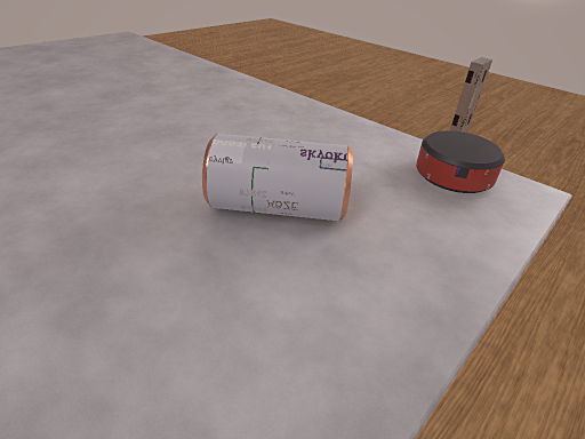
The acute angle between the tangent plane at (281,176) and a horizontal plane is 58°.
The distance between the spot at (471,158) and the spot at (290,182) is 20.1 cm.
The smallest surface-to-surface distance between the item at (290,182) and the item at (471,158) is 10.0 cm.
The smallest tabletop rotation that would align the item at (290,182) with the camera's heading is 87°.
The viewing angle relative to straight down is 53°.
